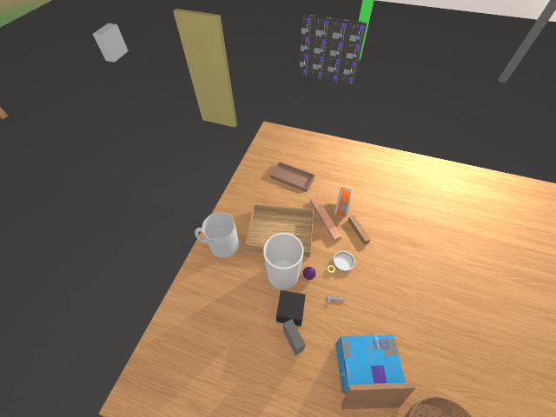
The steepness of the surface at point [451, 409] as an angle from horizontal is 79 degrees.
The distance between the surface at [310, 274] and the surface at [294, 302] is 9.3 cm.
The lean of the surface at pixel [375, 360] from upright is 90 degrees.
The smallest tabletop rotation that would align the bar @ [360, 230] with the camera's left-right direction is 67 degrees.
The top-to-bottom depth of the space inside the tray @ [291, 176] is 1.4 cm.
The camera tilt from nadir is 35 degrees.
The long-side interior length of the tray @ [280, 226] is 16.9 cm.
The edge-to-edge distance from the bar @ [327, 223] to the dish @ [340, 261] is 3.6 cm.
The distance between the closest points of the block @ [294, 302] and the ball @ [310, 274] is 5.3 cm.
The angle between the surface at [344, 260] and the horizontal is 1 degree.
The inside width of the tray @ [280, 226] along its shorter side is 13.0 cm.
